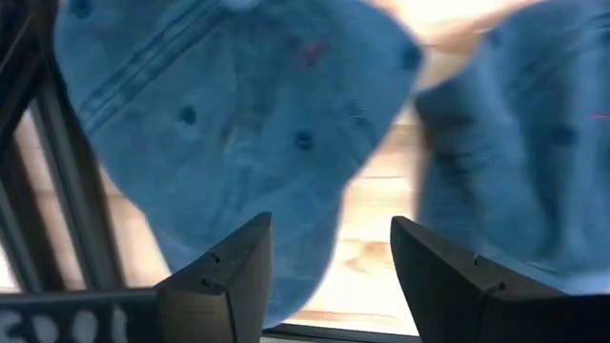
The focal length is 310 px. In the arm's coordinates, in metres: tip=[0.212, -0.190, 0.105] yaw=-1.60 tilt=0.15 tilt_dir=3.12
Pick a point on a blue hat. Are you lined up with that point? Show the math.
Blue hat: pixel (516, 199)
Where the gripper would land: (323, 122)
Error right in the picture ~ 0.115 m
Error up in the picture ~ -0.033 m
Picture right, in the arm's axes = (cos(yaw), sin(yaw)) = (cos(-1.60), sin(-1.60)) = (-0.029, -1.000)
Picture up, in the arm's axes = (-sin(yaw), cos(yaw)) = (1.000, -0.029)
Move = error right * picture right + error up * picture up = 0.115 * (-0.029, -1.000) + (-0.033) * (1.000, -0.029) = (-0.036, -0.114) m
Goal = tip + move = (0.212, -0.190) + (-0.036, -0.114) = (0.176, -0.304) m
Distance to move = sqrt((-0.036)**2 + (-0.114)**2) = 0.120 m
Lined up (within 0.02 m)? 0.120 >= 0.02, so no
